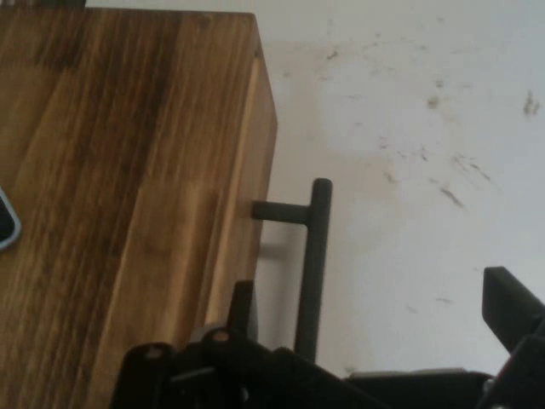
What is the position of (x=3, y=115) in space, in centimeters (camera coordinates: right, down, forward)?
(-17.2, -5.7, 33.2)

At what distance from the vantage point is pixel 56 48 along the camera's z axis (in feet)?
1.16

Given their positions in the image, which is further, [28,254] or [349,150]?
[349,150]

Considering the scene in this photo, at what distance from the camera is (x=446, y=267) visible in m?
0.41

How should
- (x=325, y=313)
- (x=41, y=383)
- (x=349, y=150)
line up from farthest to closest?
(x=349, y=150) → (x=325, y=313) → (x=41, y=383)

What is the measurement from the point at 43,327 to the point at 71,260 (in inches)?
1.49

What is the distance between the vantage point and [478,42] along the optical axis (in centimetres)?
48.8

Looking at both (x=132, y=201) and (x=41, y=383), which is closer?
(x=41, y=383)

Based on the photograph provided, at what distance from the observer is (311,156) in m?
0.46

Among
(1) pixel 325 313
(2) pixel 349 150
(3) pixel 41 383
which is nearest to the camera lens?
(3) pixel 41 383

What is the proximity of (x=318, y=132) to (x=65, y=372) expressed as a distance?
0.951 feet

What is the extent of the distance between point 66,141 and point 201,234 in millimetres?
109

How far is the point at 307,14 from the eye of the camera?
1.701 ft

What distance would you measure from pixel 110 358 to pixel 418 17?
0.42 meters

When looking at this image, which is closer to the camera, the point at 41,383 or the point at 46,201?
the point at 41,383

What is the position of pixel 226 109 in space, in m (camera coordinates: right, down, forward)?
(-0.029, -0.059, 0.322)

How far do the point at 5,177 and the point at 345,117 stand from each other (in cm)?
28.1

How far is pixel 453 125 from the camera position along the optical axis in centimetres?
45.5

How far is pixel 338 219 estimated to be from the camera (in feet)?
1.41

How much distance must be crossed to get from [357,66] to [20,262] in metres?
0.34

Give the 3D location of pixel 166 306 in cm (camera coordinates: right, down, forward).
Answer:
(-5.6, 5.4, 27.3)

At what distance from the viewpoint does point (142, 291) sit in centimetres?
27.8

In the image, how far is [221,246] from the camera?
295mm
